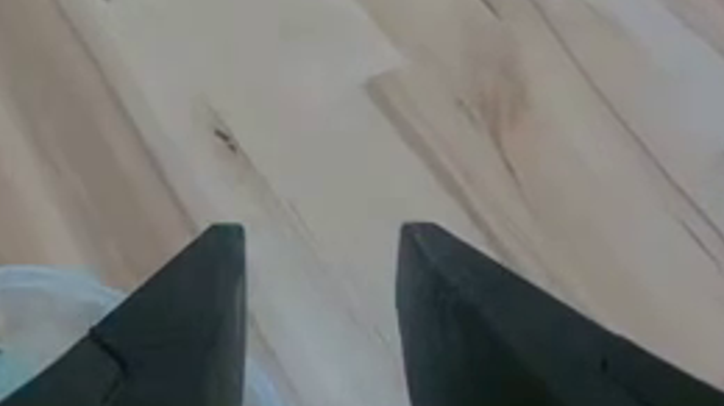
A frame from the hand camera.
The camera sees the spot at (455, 9) at a depth of 34 centimeters.
As far as I can tell, the spot at (639, 229) is 31 centimeters from the camera.
The distance between the lens and the spot at (672, 115) is 34 centimeters.
The spot at (427, 323) has a depth from the camera of 10 centimeters.
The spot at (268, 318) has a depth from the camera of 27 centimeters.
Measured in 3D, the distance from the spot at (268, 318) to the spot at (639, 229) is 13 centimeters.
The distance between the lens and the spot at (285, 193) is 29 centimeters.
As far as I can tell, the spot at (483, 112) is 32 centimeters from the camera.
